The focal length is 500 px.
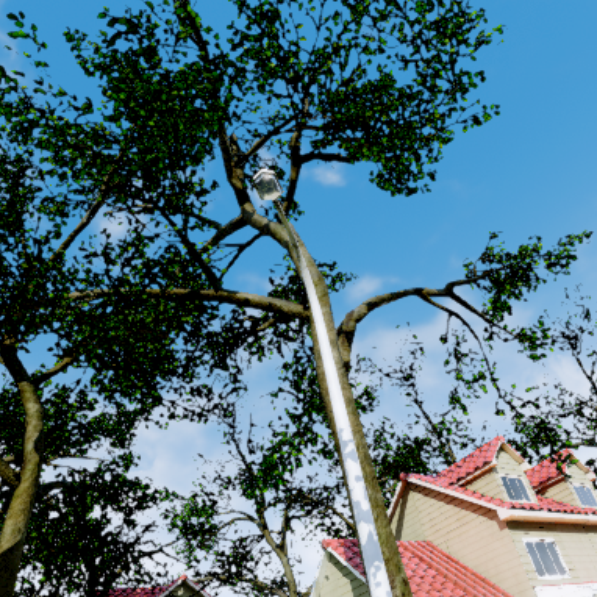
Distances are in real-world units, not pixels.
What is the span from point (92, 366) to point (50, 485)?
1131 cm

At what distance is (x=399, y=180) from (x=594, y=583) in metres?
17.1

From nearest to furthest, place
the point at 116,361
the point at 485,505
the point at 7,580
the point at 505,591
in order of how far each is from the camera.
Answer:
the point at 7,580
the point at 505,591
the point at 485,505
the point at 116,361

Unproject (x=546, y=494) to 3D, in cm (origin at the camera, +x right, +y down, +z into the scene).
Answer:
(1130, 894, 2211)

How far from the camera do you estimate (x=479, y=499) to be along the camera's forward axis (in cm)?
1856

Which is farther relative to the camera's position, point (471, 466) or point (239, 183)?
point (239, 183)

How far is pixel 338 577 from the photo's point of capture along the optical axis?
17.2m

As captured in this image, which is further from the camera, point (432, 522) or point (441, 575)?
point (432, 522)

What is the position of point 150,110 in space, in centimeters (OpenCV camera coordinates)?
(-530, -679, 1848)

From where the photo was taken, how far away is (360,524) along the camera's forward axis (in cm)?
666

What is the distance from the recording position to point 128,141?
16.1m

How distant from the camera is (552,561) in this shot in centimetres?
1770

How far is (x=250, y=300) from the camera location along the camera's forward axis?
58.5 feet

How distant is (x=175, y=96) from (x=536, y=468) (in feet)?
73.6

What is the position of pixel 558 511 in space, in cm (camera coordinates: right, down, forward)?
(1026, 841, 1909)

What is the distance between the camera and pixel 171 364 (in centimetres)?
1839

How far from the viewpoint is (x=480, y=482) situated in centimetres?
1953

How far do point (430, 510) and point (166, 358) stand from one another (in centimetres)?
1259

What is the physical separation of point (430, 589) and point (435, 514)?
16.4 feet

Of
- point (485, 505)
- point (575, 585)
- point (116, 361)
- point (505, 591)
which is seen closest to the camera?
point (575, 585)

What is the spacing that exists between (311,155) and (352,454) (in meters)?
15.4

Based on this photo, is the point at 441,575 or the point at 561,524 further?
the point at 561,524

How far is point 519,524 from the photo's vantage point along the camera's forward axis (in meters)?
18.0
